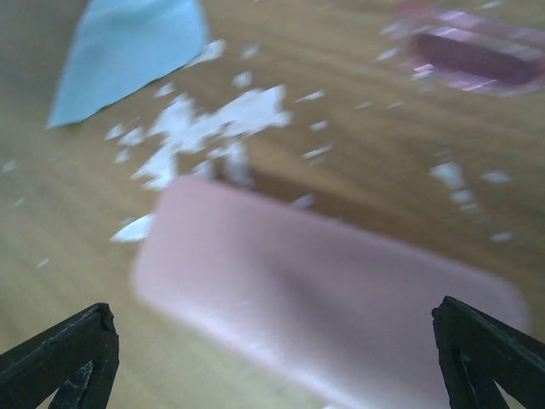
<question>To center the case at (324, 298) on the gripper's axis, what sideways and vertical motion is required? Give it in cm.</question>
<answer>Go 2.1 centimetres right and 2.5 centimetres down.</answer>
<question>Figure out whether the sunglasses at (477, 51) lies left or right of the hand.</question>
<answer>Confirmed: right.</answer>
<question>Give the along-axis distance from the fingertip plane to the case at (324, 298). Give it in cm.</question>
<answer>About 3.7 centimetres along the axis.</answer>
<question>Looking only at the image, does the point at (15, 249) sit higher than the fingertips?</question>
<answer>Yes.</answer>
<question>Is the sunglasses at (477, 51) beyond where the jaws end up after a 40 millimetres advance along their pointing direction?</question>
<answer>yes</answer>
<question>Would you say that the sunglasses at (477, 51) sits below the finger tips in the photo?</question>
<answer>No.</answer>
